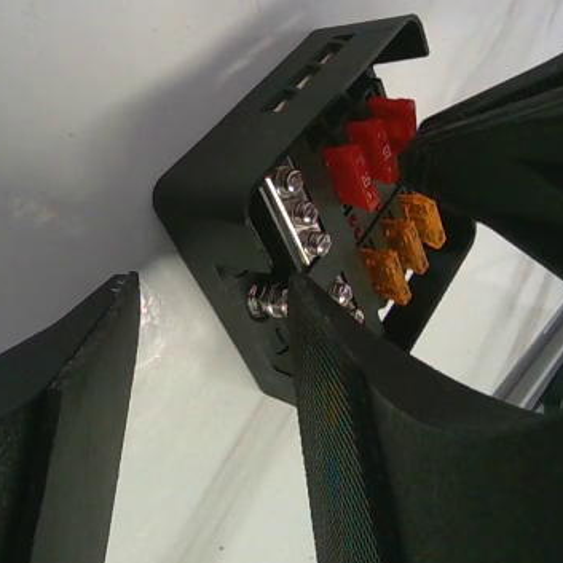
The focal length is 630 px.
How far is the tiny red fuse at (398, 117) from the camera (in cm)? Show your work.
Actual size ~ 1.3 cm
Opposite edges: (387, 97), (411, 139)
Apparent size = sqrt((411 - 387)**2 + (139 - 97)**2) = 48 px
Depth = focal length * actual size / apparent size = 630 * 1.3 / 48 = 17.1 cm
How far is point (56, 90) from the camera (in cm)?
13.7
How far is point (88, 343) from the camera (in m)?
0.10
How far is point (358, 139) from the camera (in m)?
0.17
